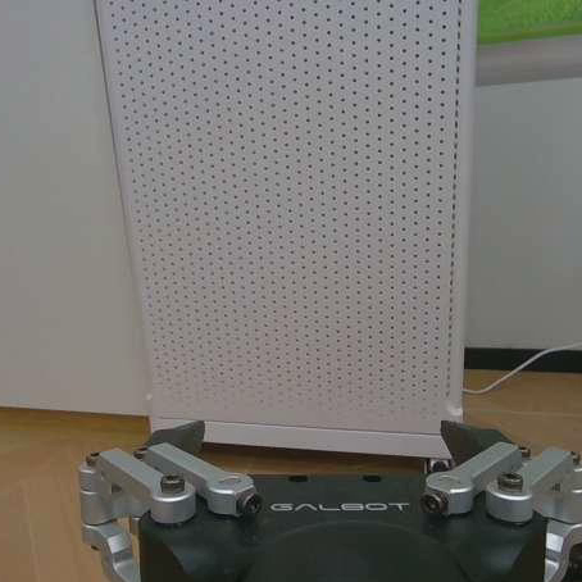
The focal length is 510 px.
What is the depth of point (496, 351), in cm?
127.1
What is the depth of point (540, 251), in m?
1.185
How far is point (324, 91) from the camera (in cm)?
69.2
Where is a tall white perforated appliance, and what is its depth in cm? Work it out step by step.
Position in the image: (294, 135)
Edge pixels: (131, 228), (464, 228)
Apparent span = 464 - 131 = 333 px
Real span ≈ 51.4 cm
Distance = focal length · real span / apparent span = 510 · 51.4 / 333 = 78.7 cm
